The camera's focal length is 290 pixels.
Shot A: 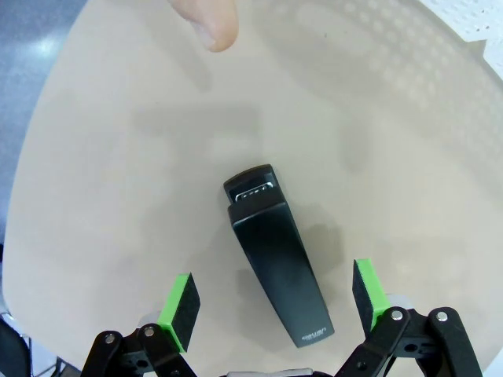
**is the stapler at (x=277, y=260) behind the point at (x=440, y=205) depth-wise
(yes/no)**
No

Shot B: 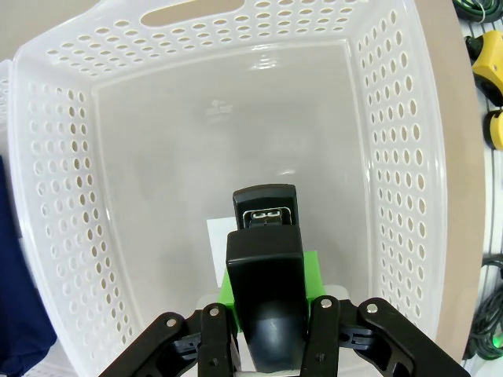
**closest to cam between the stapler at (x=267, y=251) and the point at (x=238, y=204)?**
It's the stapler at (x=267, y=251).

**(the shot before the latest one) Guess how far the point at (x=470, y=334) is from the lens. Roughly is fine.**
It's roughly 23 cm from the lens.

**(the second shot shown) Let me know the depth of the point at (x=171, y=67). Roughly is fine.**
Around 17 cm.

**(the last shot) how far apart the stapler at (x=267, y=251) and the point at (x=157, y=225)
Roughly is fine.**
Approximately 12 cm.

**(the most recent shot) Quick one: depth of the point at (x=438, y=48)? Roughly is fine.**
Estimated at 17 cm.

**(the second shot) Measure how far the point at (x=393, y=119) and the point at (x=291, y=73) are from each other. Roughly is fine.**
Roughly 7 cm in a straight line.

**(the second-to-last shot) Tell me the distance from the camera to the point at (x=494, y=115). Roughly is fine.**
That's 18 cm.

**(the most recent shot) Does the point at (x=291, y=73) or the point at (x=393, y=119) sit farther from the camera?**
My answer is the point at (x=291, y=73).

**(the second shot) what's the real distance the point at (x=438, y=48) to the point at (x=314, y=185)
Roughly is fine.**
It comes to 15 cm.

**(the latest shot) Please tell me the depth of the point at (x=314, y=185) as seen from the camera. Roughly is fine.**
Around 18 cm.

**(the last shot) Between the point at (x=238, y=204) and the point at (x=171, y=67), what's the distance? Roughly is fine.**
The distance is about 11 cm.

